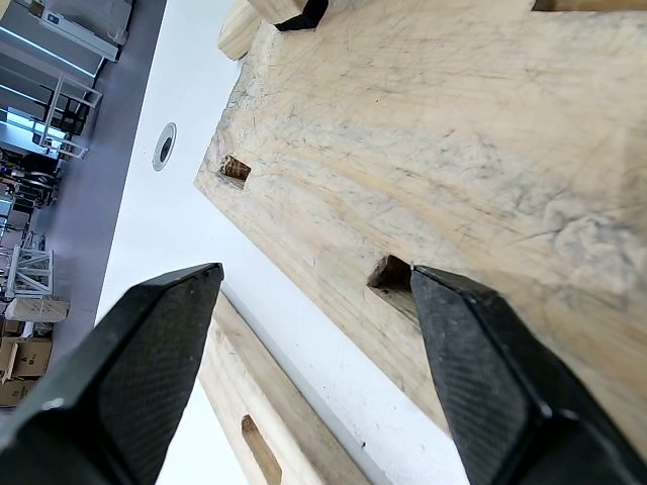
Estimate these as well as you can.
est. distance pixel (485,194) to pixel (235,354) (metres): 0.130
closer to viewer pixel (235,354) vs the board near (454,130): board near (454,130)
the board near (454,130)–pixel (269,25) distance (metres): 0.164
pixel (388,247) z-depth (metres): 0.102
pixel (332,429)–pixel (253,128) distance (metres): 0.162
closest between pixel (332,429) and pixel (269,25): pixel (332,429)
